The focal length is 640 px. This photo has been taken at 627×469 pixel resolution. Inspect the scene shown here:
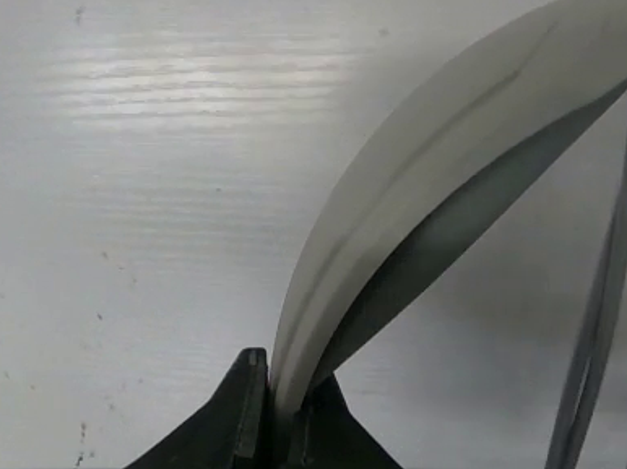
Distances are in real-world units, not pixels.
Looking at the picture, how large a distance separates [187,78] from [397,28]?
0.085 meters

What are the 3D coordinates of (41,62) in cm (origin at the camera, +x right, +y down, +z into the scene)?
(-11.1, -7.0, 26.7)

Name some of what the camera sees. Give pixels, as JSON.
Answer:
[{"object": "pale cable", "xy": [616, 276]}]

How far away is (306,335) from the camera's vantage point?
0.352 feet

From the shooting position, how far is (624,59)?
0.324 ft

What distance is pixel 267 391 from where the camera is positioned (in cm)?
11.7

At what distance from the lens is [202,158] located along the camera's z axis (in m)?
0.270

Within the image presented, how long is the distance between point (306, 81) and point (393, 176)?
16.4cm

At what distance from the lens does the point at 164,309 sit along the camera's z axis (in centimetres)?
28.4

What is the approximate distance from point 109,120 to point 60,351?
108 millimetres

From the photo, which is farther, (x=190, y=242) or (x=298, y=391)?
(x=190, y=242)

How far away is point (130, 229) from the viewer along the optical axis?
0.912ft

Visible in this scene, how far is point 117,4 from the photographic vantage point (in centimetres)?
26.1

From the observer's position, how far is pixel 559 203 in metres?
0.262

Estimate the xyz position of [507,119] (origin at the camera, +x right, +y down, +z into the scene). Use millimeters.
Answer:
(30, -17, 100)

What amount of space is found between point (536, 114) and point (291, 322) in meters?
0.052

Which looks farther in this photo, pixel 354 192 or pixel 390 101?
pixel 390 101
